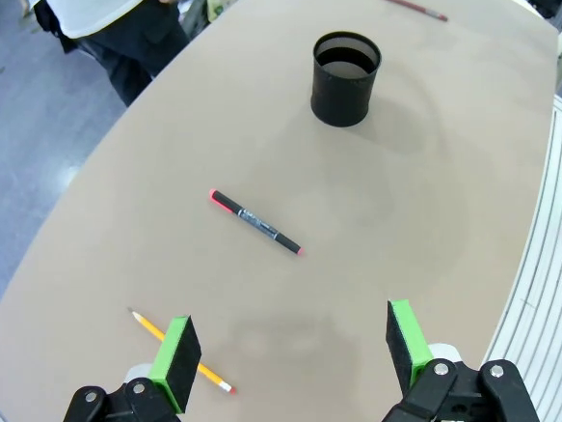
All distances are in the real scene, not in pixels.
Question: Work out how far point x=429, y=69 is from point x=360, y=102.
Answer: 18.3 cm

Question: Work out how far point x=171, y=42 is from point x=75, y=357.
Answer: 93.8 cm

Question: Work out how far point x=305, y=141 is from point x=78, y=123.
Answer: 173.4 cm

